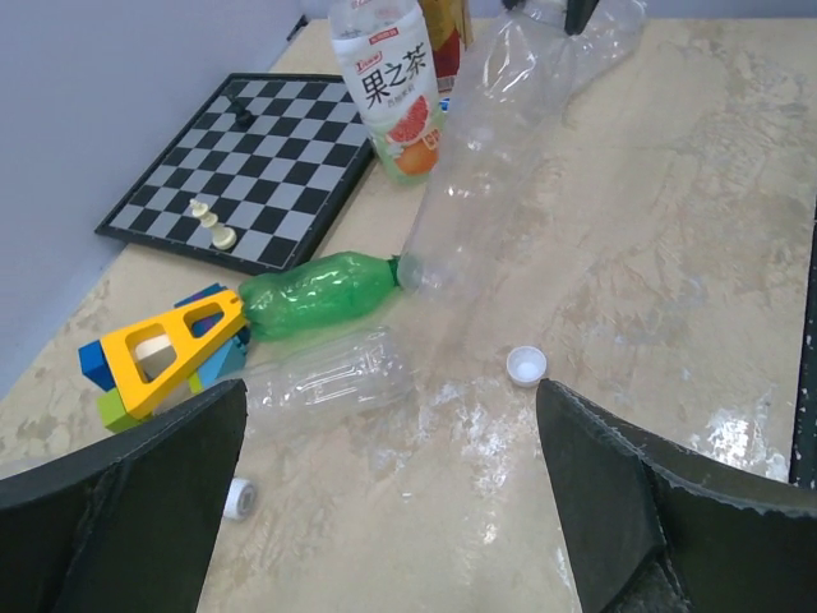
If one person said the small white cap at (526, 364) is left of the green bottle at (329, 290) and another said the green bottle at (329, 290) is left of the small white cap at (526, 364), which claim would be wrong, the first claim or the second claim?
the first claim
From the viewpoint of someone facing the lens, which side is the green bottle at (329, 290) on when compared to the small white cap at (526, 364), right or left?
right
